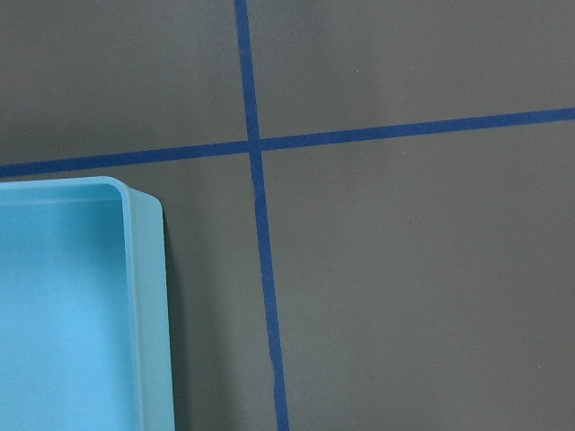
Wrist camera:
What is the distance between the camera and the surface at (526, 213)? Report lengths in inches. 14.1 in
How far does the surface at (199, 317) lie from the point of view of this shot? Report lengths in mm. 356 mm
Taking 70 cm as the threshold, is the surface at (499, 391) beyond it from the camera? no
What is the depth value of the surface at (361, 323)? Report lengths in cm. 35.9 cm
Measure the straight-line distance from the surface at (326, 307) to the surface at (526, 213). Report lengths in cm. 19.2 cm
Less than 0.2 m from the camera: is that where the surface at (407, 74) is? no
